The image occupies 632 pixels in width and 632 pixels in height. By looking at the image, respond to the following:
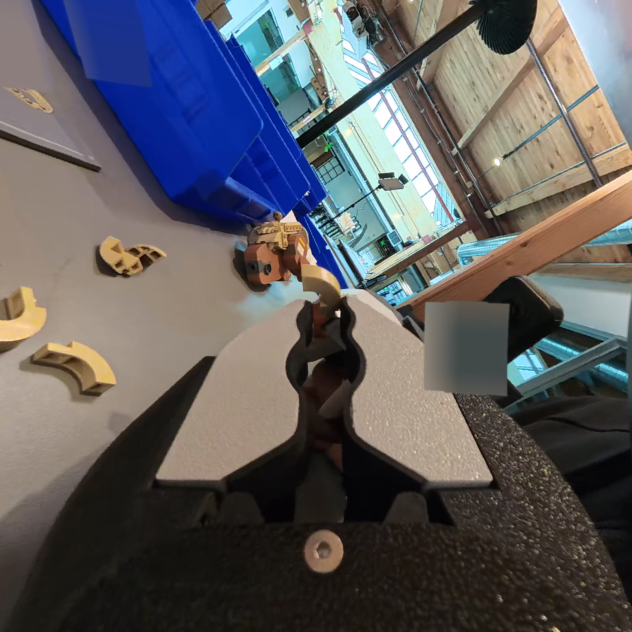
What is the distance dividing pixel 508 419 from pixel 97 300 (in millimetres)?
175

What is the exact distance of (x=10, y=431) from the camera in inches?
3.98

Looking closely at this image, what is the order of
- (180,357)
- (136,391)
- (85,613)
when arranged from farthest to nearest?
(180,357), (136,391), (85,613)

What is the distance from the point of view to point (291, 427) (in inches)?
2.83

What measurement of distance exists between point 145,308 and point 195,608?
0.555 ft

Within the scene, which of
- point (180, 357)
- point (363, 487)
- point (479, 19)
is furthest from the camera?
point (479, 19)

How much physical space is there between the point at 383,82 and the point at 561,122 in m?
3.313

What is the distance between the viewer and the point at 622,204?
1.502m

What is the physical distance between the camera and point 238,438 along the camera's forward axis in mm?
70

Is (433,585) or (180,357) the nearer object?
(433,585)

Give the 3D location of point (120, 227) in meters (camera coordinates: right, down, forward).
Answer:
(-0.119, -0.053, 0.207)

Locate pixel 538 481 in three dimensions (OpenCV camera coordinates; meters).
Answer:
(0.043, 0.032, 0.060)

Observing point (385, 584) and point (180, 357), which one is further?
point (180, 357)

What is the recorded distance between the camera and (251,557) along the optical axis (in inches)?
1.85

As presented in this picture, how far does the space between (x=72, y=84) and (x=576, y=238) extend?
76.98 inches

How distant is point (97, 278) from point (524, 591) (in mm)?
193

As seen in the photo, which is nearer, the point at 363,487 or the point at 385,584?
the point at 385,584

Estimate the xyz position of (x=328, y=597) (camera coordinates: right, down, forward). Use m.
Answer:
(0.002, 0.038, 0.043)

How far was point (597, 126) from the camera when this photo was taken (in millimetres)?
3084

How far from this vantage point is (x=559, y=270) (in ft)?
15.058

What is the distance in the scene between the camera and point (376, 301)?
0.201m

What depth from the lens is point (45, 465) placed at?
10.4 centimetres

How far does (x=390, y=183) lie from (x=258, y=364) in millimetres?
4251
